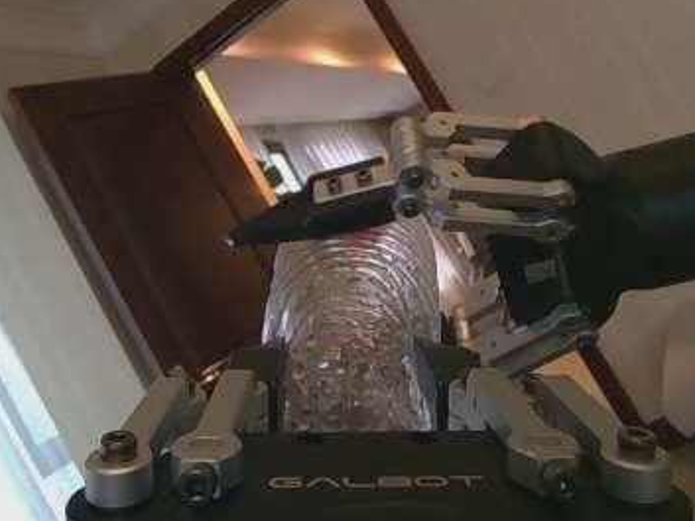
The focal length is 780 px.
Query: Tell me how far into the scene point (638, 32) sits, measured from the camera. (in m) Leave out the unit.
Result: 2.16
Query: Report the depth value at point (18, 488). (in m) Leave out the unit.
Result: 2.75
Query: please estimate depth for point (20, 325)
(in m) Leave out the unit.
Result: 2.46
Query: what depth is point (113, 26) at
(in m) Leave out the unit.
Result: 2.86
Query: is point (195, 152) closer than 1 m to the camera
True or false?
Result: False.
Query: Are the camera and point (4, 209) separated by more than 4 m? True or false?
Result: False.
